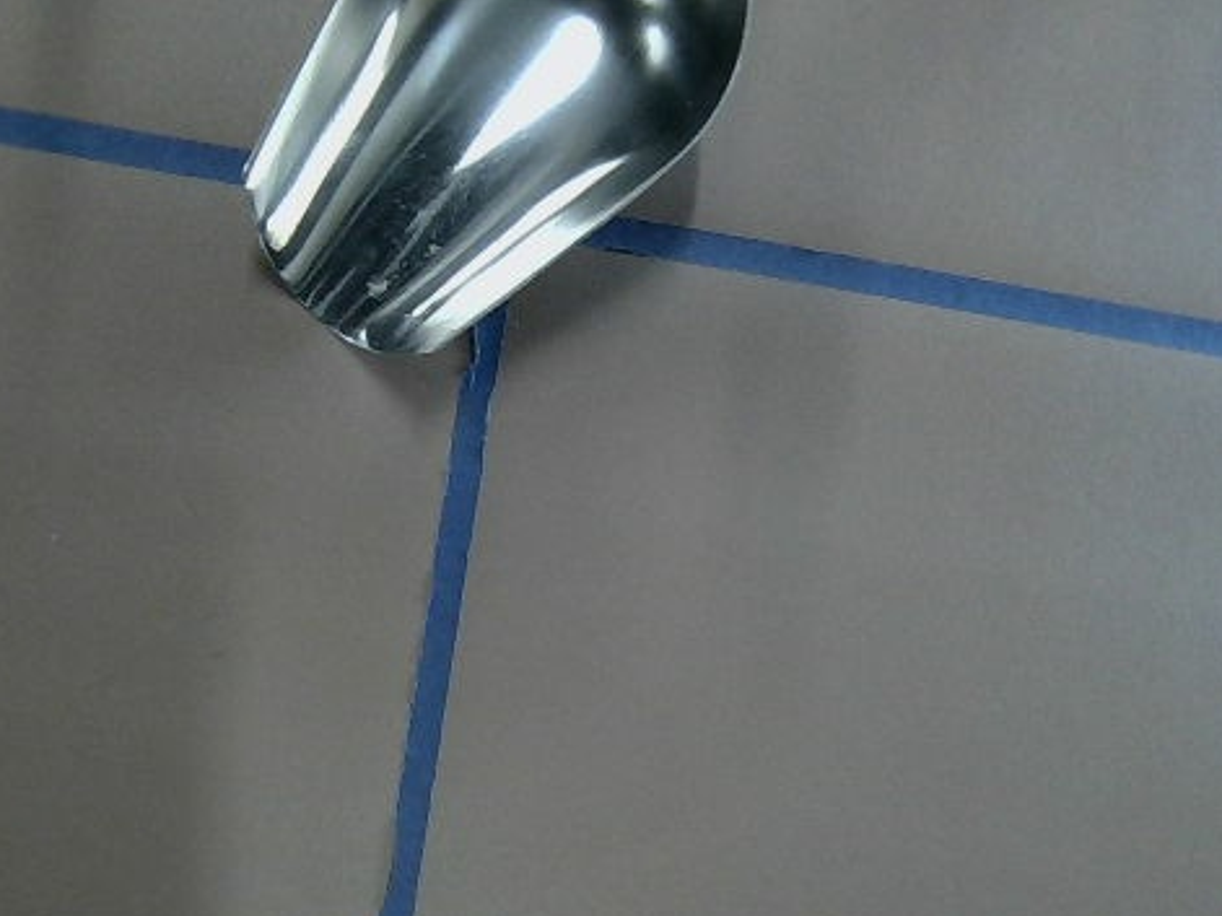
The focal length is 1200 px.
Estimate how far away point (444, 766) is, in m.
0.355
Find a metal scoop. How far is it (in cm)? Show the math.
Location: (483, 105)
Endpoints: (255, 154), (681, 154)
Size in pixels = 681 - 255 = 426 px
Physical size ≈ 11.5 cm
Depth = focal length × physical size / size in pixels = 1200 × 11.5 / 426 = 32.4 cm
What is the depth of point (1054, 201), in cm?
35.9
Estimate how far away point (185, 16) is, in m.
0.335
